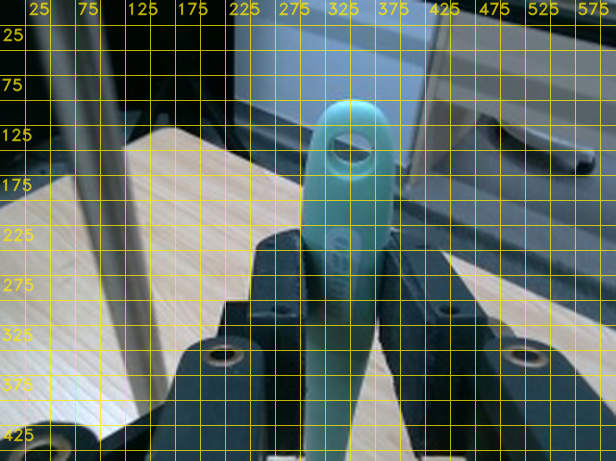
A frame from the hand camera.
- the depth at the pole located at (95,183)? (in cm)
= 16.9
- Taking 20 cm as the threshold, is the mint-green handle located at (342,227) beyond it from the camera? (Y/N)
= N
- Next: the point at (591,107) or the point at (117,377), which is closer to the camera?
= point at (117,377)
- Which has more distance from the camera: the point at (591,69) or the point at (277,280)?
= point at (591,69)
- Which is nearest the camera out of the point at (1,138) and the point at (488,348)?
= point at (488,348)
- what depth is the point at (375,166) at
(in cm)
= 9.3
